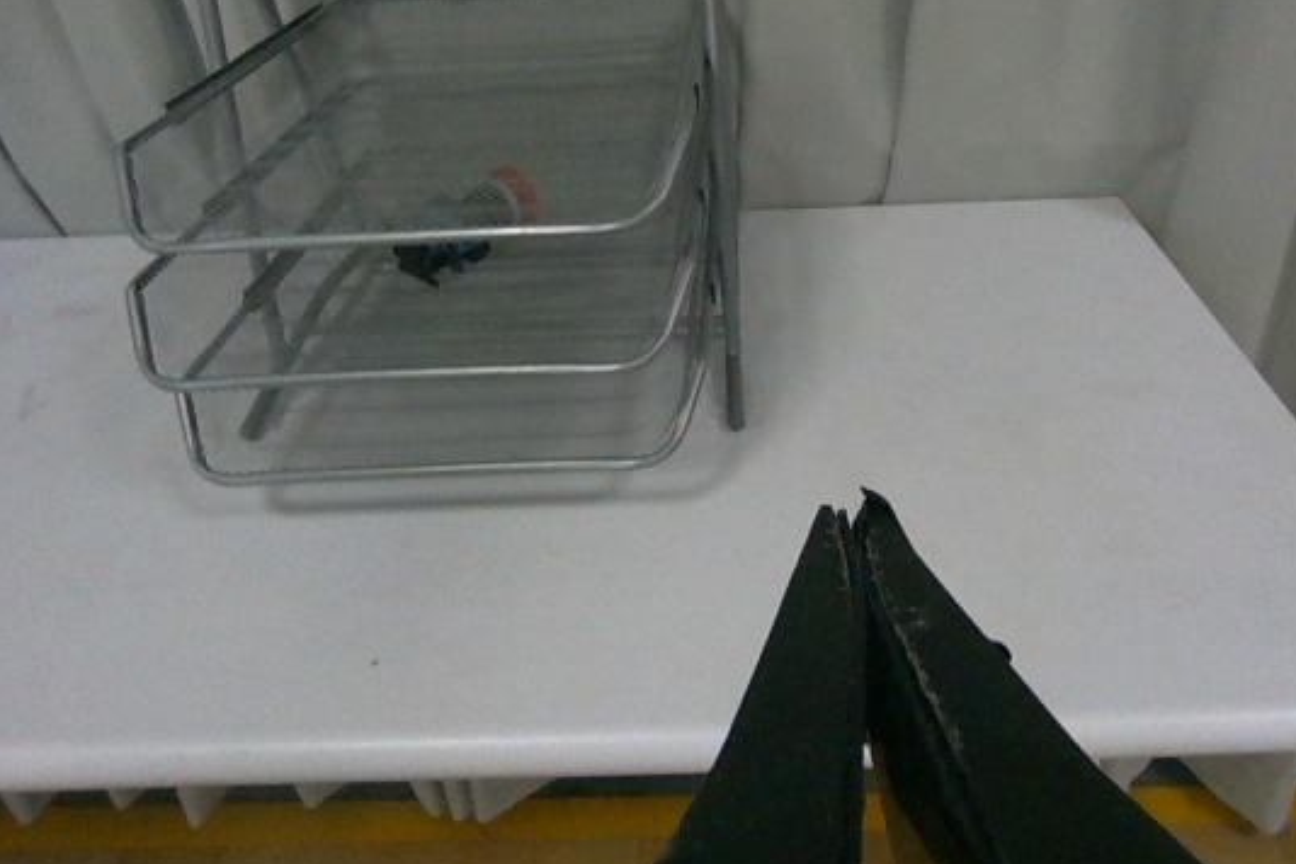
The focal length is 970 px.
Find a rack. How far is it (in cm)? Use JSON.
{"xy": [319, 294], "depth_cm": 63.5}
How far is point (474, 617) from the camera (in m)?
0.436
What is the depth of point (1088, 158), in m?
0.732
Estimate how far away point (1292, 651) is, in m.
0.405
